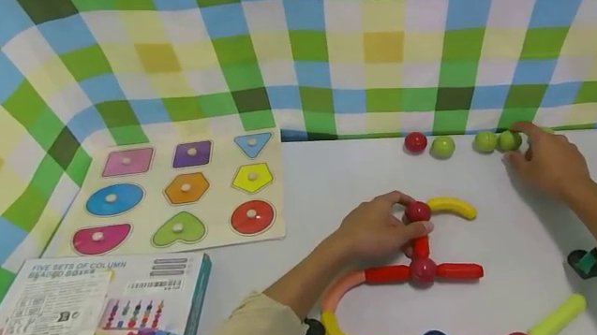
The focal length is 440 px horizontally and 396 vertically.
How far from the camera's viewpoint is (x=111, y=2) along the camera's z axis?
1.778 ft

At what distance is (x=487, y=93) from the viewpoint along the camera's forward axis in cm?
61.1

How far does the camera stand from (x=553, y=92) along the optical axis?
58.7 cm

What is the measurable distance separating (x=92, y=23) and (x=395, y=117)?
44.1 centimetres

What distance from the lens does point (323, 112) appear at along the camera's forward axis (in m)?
0.686

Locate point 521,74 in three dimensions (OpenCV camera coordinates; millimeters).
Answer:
(306, -141, 564)

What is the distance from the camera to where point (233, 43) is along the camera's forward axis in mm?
589

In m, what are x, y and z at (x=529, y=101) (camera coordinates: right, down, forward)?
(0.342, -0.107, 0.611)

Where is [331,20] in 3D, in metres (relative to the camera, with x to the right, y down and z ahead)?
(0.041, -0.209, 0.544)

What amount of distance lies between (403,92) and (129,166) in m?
0.440

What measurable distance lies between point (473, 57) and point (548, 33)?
0.097 m

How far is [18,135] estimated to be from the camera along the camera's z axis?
59.0cm

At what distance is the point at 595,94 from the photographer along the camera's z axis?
58.9cm

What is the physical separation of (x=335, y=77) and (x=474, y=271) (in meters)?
0.334

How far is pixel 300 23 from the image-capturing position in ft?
1.827

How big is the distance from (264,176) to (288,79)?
164 mm

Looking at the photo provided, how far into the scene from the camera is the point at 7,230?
2.004 feet

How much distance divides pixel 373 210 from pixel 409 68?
21.9cm
